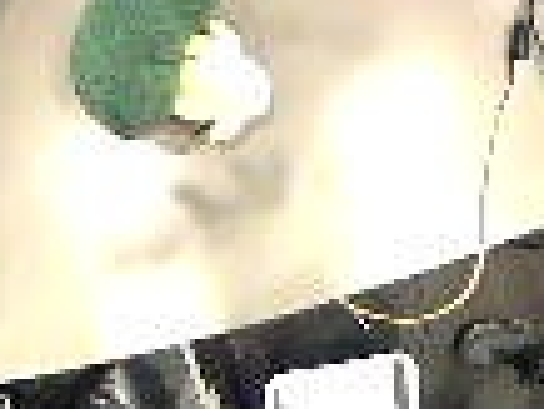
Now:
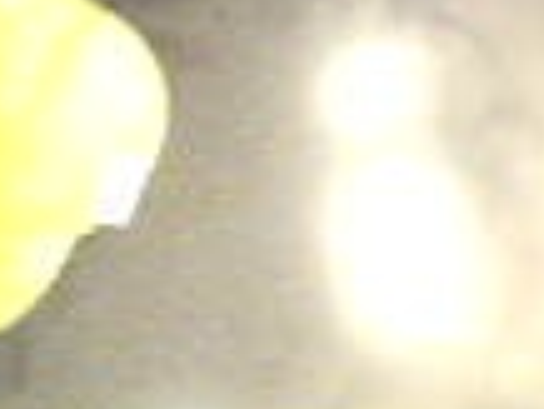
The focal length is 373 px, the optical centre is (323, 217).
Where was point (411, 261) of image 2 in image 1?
[345, 141]
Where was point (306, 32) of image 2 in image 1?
[306, 69]
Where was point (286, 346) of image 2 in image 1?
[301, 164]
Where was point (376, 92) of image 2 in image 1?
[329, 86]
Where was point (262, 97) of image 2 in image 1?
[293, 88]
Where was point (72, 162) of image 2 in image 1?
[251, 95]
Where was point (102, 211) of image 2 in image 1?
[256, 108]
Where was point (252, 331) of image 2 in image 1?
[290, 158]
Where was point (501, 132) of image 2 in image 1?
[381, 99]
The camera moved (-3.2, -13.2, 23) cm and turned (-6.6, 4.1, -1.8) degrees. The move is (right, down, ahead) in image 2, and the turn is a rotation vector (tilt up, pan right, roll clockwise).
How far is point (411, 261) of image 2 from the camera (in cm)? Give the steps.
Match in image 1: (345, 141)
Lens distortion: small
Corrected for the turn = (345, 141) rotated by (6.6, -4.1, 1.8) degrees = (322, 95)
Shift in y = 95 - 261 = -166 px
Pixels from centre = 95 - 217 = -122 px
Depth = (focal length · move down - pixels from centre · move ahead) / shift = (373 · (-13.2) - (-122) · 23) / (-166) = (-4923.6 - (-2806)) / (-166) = -2117.6 / (-166) = 12.8 cm
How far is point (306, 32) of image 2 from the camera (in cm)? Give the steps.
Match in image 1: (306, 69)
Lens distortion: too large to triangulate
Depth by eye ≈ 10.8 cm
